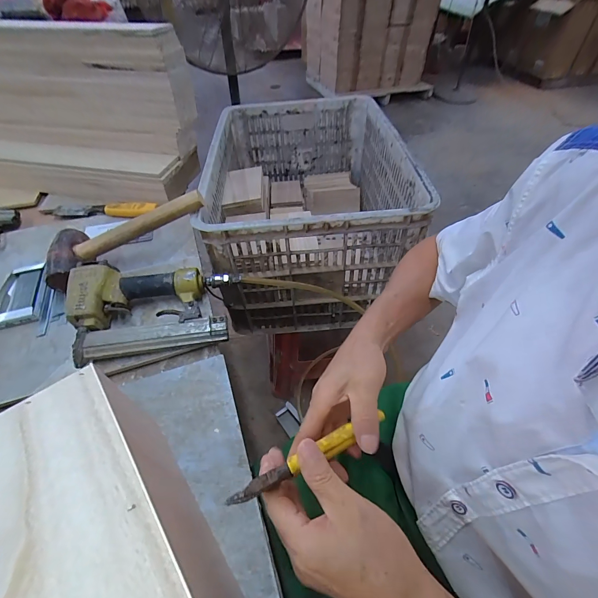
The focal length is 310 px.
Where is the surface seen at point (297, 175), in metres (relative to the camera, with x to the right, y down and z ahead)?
(-0.004, -0.413, 1.047)

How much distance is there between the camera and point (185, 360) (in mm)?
476

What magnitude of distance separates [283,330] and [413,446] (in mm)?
462

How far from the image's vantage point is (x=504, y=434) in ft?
0.687

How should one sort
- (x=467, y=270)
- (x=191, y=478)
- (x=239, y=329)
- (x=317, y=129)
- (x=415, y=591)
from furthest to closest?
(x=317, y=129) → (x=239, y=329) → (x=191, y=478) → (x=467, y=270) → (x=415, y=591)

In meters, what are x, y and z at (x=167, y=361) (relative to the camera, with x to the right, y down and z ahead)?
(-0.200, 0.095, 0.476)

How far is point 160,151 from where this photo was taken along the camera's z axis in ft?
2.265

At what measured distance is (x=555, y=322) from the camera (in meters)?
0.193

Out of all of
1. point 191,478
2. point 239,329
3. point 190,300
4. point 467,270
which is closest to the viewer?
point 467,270

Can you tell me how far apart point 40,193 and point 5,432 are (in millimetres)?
712

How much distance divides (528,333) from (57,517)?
0.333 m

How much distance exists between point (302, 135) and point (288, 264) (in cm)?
56.7

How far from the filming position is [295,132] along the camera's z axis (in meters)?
0.947

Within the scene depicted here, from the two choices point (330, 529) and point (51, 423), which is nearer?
point (330, 529)

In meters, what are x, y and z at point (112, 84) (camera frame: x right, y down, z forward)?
(-0.372, -0.427, 0.623)

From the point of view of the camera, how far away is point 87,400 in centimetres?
25.7

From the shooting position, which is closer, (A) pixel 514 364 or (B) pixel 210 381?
(A) pixel 514 364

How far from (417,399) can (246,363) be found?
3.106 feet

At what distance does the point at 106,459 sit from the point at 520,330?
0.307 m

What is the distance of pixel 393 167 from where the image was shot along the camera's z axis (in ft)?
2.303

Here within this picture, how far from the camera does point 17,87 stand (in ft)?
2.155

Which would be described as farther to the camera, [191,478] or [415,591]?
[191,478]

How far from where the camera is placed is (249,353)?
1.209m
